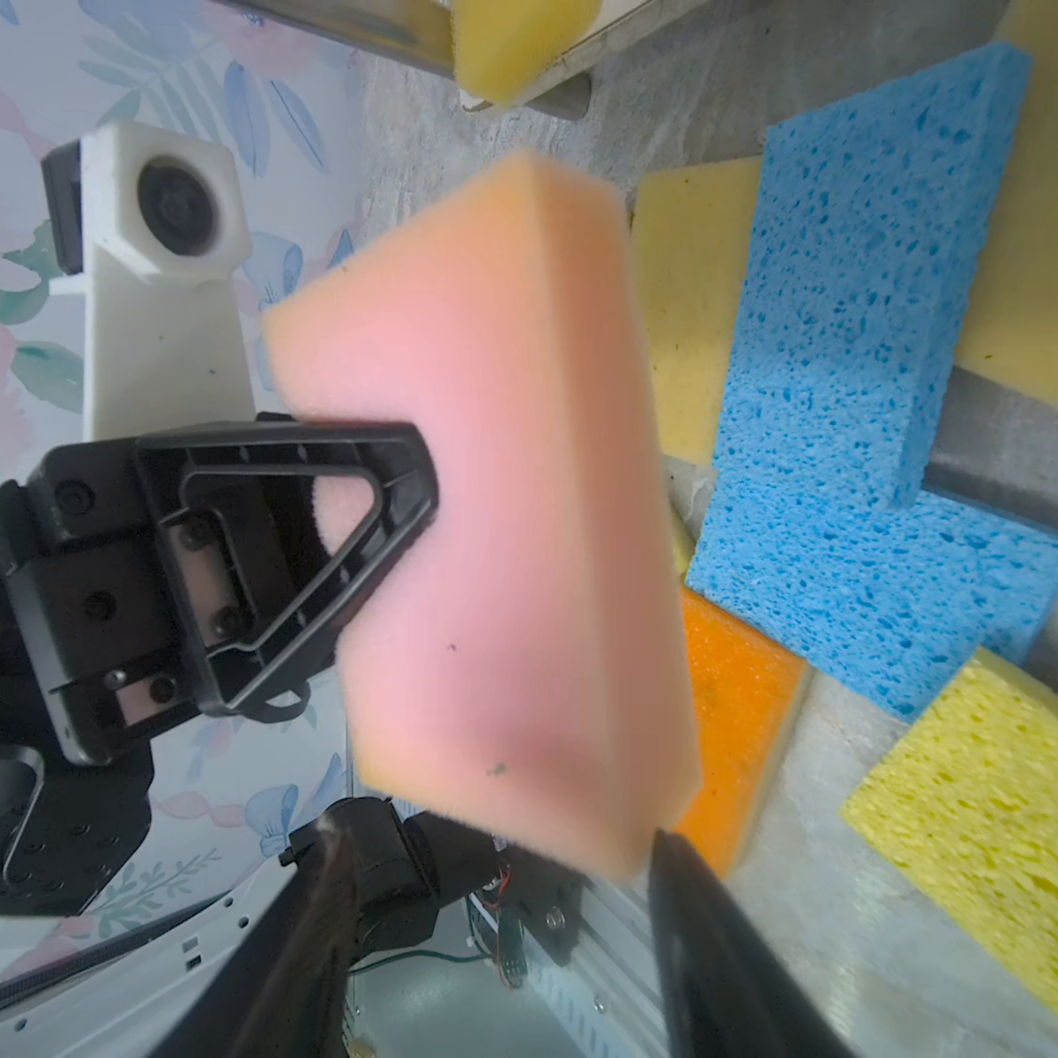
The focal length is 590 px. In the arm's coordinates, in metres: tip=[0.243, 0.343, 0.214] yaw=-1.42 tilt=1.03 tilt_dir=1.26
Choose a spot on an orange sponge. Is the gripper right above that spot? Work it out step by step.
Orange sponge: pixel (748, 677)
Going straight down, the gripper lands at: (949, 661)
Offset right in the image ≈ -0.070 m
Offset up in the image ≈ -0.022 m
Image right, in the arm's axes = (cos(yaw), sin(yaw)) = (cos(-1.42), sin(-1.42)) = (0.150, -0.989)
Image up, in the arm's axes = (-sin(yaw), cos(yaw)) = (0.989, 0.150)
Move = offset right × image right + offset up × image up = -0.070 × (0.150, -0.989) + (-0.022) × (0.989, 0.150) = (-0.032, 0.066) m
New position = tip + move = (0.243, 0.343) + (-0.032, 0.066) = (0.211, 0.409) m
Distance to move = √((-0.032)² + 0.066²) = 0.073 m
Lined up (within 0.02 m)? 0.073 ≥ 0.02, so no
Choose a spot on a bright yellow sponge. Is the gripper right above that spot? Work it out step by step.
Bright yellow sponge: pixel (507, 34)
Going straight down, the gripper lands at: (949, 661)
Offset right in the image ≈ -0.133 m
Offset up in the image ≈ 0.228 m
Image right, in the arm's axes = (cos(yaw), sin(yaw)) = (cos(-1.42), sin(-1.42)) = (0.150, -0.989)
Image up, in the arm's axes = (-sin(yaw), cos(yaw)) = (0.989, 0.150)
Move = offset right × image right + offset up × image up = -0.133 × (0.150, -0.989) + 0.228 × (0.989, 0.150) = (0.206, 0.166) m
New position = tip + move = (0.243, 0.343) + (0.206, 0.166) = (0.449, 0.509) m
Distance to move = √(0.206² + 0.166²) = 0.265 m
Lined up (within 0.02 m)? 0.265 ≥ 0.02, so no
